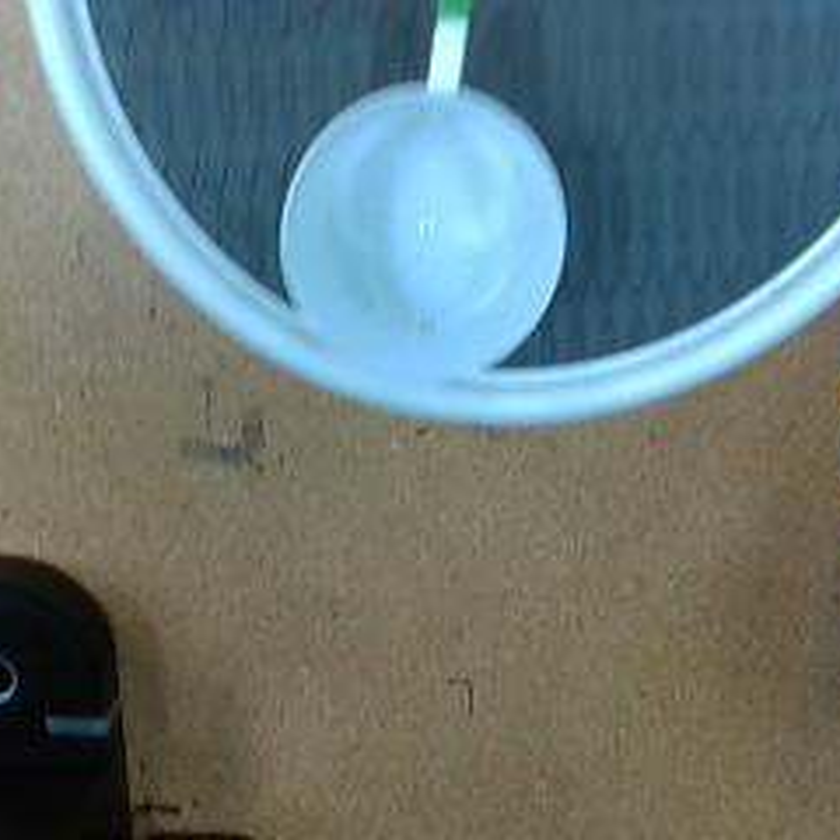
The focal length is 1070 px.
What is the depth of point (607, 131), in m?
0.34
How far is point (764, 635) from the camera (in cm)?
58.3
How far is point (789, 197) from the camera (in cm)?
34.5
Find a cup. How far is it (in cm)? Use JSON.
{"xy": [428, 218], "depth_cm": 33.8}
